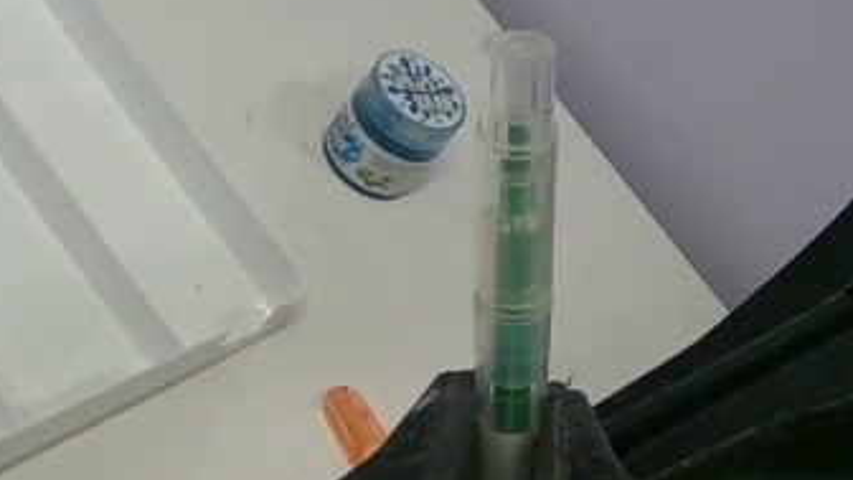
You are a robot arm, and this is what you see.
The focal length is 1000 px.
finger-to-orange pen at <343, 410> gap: 38.7 centimeters
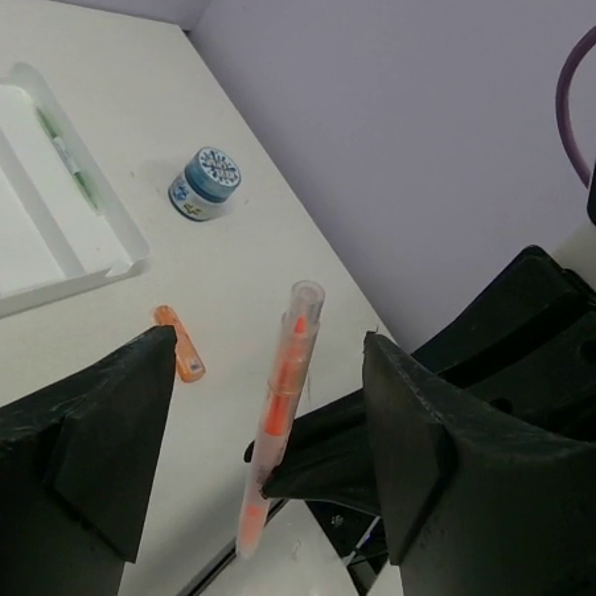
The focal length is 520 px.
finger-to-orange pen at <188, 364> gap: 38.9 centimeters
